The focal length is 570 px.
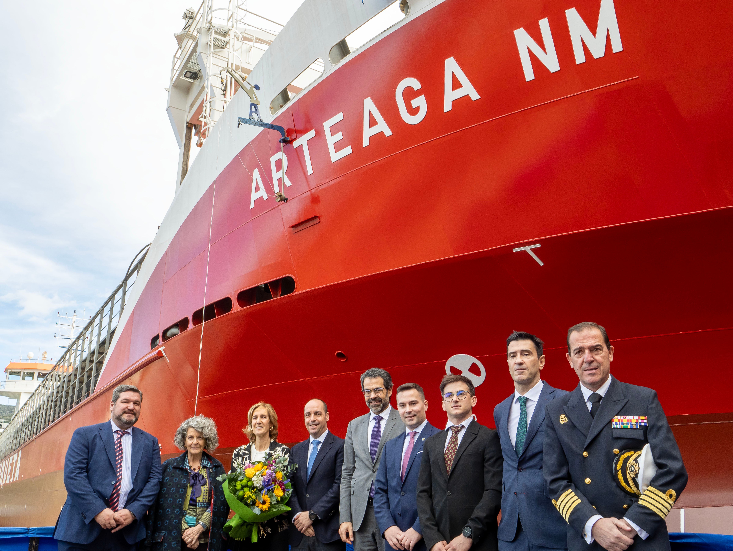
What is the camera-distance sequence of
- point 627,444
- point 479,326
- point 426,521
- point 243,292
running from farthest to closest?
point 243,292 → point 479,326 → point 426,521 → point 627,444

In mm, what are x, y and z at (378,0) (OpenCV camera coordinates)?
(108, -2401, 5053)

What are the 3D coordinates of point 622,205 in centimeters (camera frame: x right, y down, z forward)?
(173, -47, 384)

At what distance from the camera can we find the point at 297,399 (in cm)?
585

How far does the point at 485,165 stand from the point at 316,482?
103 inches

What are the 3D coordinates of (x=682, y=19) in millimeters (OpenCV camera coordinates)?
(2046, -1652, 3701)

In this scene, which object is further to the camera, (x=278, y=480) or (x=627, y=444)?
(x=278, y=480)

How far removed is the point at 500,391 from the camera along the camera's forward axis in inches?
181

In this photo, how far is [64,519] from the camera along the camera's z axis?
11.1ft

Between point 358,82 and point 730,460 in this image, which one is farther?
point 358,82

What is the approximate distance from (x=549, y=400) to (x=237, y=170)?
4923 mm

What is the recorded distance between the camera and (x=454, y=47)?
447 cm

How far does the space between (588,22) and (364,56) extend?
6.30ft

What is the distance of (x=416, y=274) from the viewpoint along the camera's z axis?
180 inches

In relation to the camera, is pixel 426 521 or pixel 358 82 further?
pixel 358 82

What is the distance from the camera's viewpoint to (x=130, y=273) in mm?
11980

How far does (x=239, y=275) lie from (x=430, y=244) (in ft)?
8.47

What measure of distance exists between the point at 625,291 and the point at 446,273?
1292 millimetres

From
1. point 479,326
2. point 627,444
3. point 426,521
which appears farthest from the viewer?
point 479,326

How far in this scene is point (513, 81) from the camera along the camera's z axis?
4.20 meters

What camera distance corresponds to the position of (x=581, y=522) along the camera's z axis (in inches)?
89.0

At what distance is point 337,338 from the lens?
5322mm

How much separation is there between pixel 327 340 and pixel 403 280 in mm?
1152
